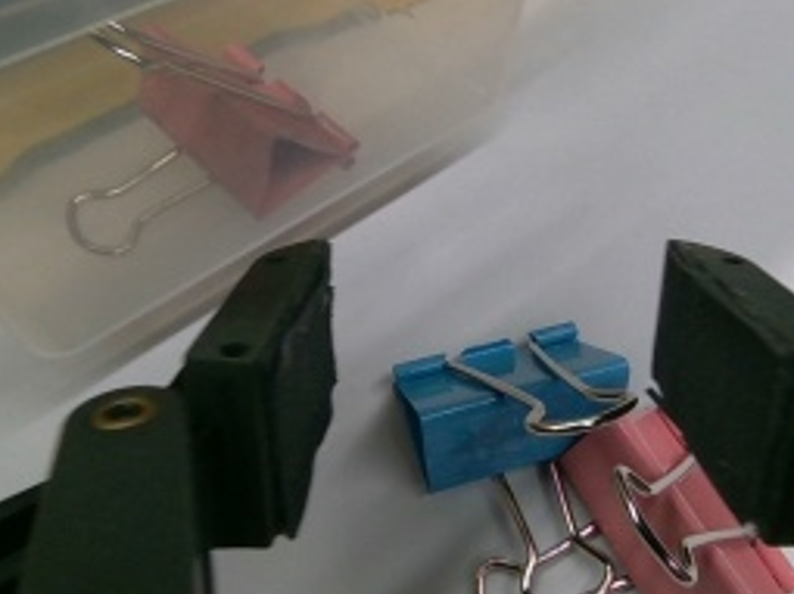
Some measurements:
- Is the blue binder clip at (502,402) too wide for gripper fingers that max out at 5.6 cm? Return JSON.
- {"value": false}
- To reach the blue binder clip at (502,402), does the pink binder clip at (711,576) need to go left or right, judging by the image? Return JSON.
- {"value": "left"}
- To be placed on the blue binder clip at (502,402), does the pink binder clip at (711,576) have to go down or up in the frame? Return JSON.
- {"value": "up"}
